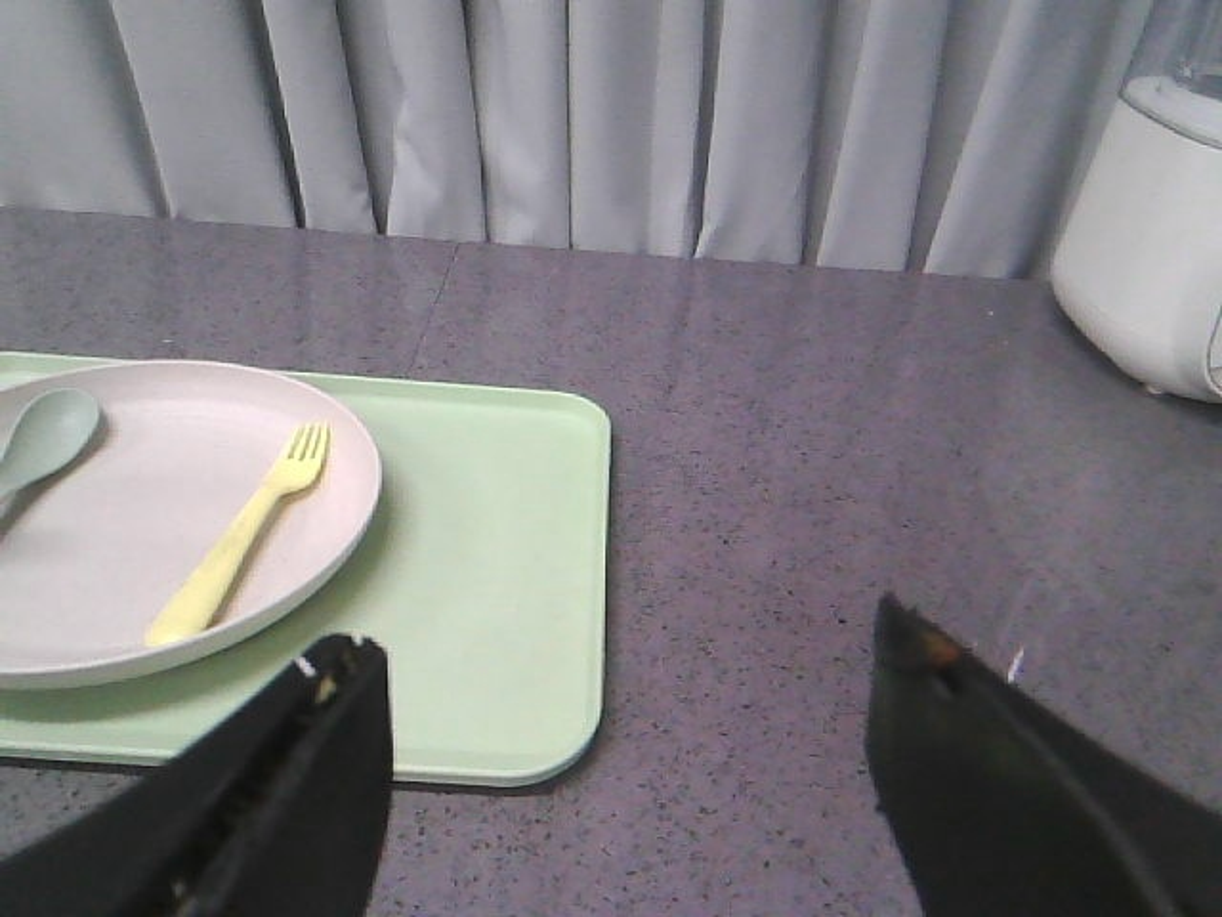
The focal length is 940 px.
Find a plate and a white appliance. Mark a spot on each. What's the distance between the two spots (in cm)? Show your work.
Plate: at (100, 543), depth ≈ 43.4 cm
White appliance: at (1138, 253), depth ≈ 59.8 cm
Offset in the image plane ≈ 59.0 cm
Depth offset = 59.8 - 43.4 = 16.4 cm
Total distance = √(offset in the image plane² + depth offset²) = √(59.0² + 16.4²) = 61.2 cm
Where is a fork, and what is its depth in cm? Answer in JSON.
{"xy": [188, 612], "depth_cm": 38.9}
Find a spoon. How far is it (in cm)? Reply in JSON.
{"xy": [52, 428], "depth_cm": 48.0}
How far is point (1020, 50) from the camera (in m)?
0.666
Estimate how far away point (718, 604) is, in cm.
43.6
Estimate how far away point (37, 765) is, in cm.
34.3
